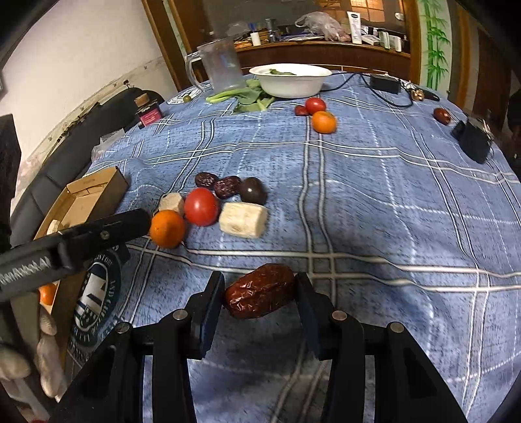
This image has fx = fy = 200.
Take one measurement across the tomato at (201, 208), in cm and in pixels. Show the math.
Physical size ≈ 3.3 cm
Opposite edges: (201, 187), (201, 225)
Size in pixels = 225 - 187 = 38 px
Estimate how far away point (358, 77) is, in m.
0.359
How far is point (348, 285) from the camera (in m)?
0.118
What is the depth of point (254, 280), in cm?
10.5
